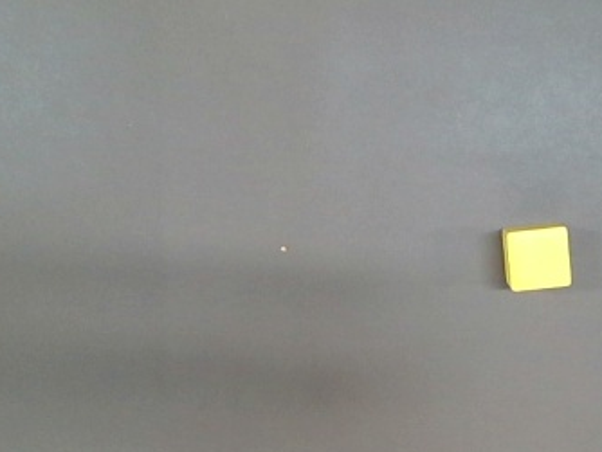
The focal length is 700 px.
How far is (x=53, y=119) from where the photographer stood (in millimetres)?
672

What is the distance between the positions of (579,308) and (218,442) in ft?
1.19

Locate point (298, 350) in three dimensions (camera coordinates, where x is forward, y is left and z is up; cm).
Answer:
(64.7, 0.2, -11.6)

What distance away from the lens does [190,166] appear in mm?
652

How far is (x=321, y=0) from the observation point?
24.31 inches

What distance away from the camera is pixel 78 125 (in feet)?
2.19

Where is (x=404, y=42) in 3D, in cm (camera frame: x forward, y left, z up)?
(60.7, -9.0, 15.5)

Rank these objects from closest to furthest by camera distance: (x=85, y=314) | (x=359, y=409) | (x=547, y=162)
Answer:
1. (x=547, y=162)
2. (x=359, y=409)
3. (x=85, y=314)

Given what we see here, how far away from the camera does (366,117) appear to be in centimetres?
61.8

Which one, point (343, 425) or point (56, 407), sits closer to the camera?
point (343, 425)

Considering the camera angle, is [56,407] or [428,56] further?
[56,407]

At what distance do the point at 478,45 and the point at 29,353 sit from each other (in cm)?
50.3

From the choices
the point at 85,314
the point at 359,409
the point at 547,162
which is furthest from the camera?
the point at 85,314

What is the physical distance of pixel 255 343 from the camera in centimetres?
65.4

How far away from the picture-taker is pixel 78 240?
678 millimetres

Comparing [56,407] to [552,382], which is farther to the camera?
[56,407]

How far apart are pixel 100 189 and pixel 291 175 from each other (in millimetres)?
176

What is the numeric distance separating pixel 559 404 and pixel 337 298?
0.745ft

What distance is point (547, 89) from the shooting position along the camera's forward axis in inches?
23.12

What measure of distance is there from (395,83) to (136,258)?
0.28 metres

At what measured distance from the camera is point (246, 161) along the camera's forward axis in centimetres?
64.1

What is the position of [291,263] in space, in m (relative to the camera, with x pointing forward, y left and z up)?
(0.642, 0.007, -0.035)

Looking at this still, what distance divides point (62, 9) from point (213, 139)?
170mm
